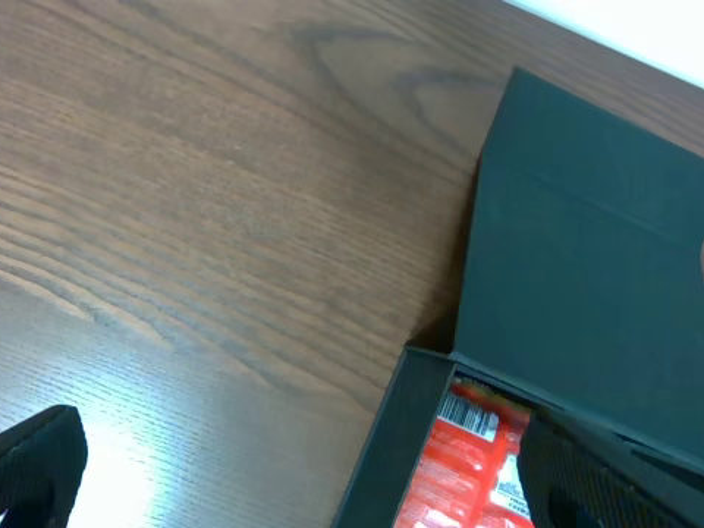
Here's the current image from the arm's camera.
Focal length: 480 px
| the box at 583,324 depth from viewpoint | 32.0 cm |
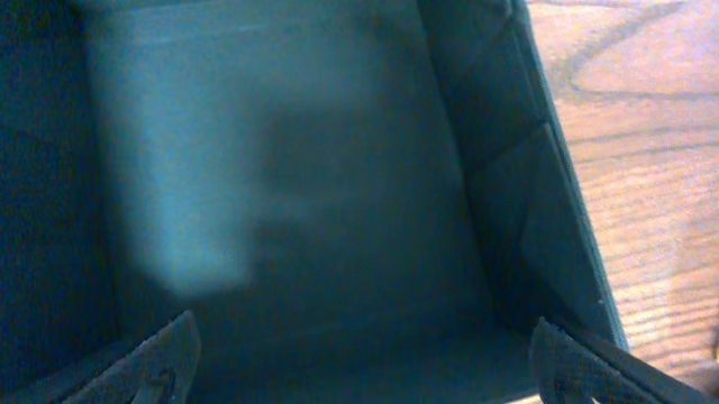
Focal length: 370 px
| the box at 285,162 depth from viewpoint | 18.2 cm |
